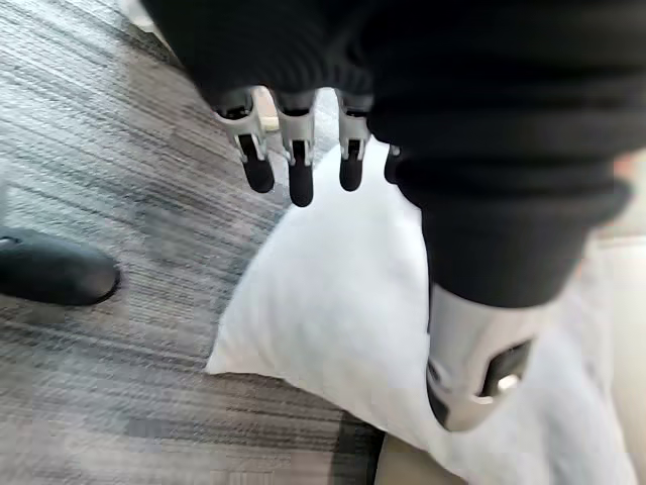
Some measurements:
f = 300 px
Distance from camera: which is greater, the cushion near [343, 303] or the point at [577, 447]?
The cushion near [343, 303].
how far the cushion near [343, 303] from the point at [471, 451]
About 12.8 centimetres.
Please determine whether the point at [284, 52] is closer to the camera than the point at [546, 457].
Yep.
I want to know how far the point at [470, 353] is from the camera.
About 7.7 centimetres.
